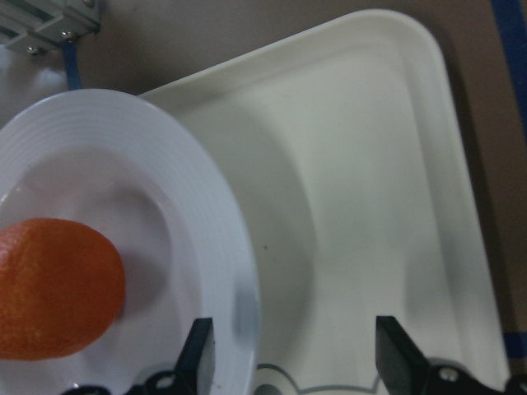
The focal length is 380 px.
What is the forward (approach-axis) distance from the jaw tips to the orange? 2.7 cm
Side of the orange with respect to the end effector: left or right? Left
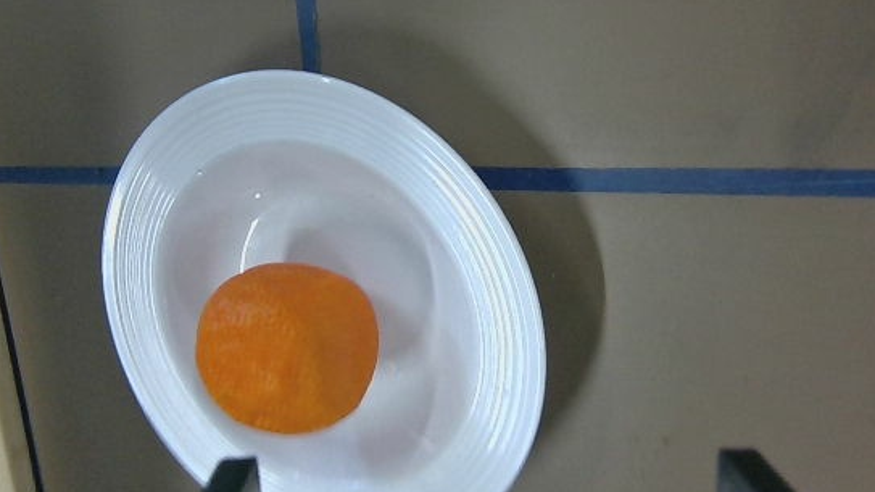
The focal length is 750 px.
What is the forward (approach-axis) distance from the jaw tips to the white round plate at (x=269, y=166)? 18.1 cm
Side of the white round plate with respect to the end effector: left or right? Left
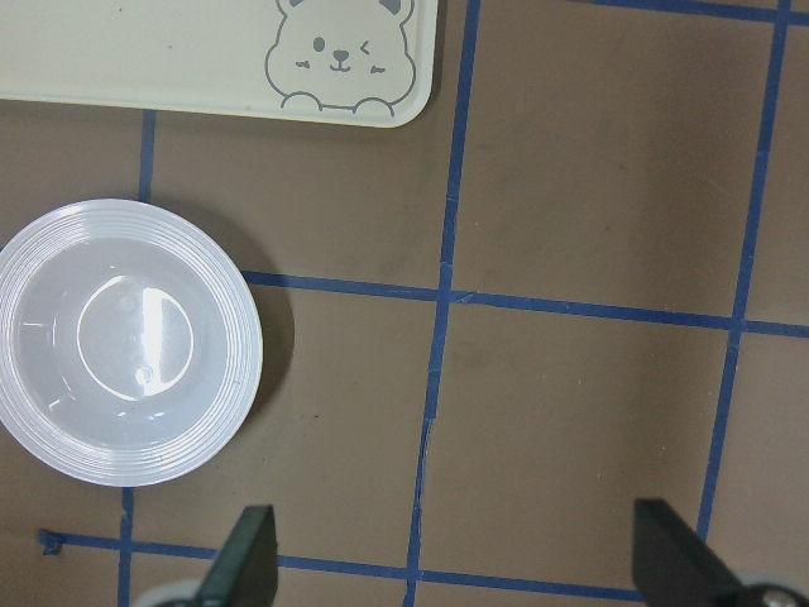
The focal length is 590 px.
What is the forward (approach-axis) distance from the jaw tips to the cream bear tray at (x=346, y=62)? 31.8 cm
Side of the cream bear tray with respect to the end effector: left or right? Left
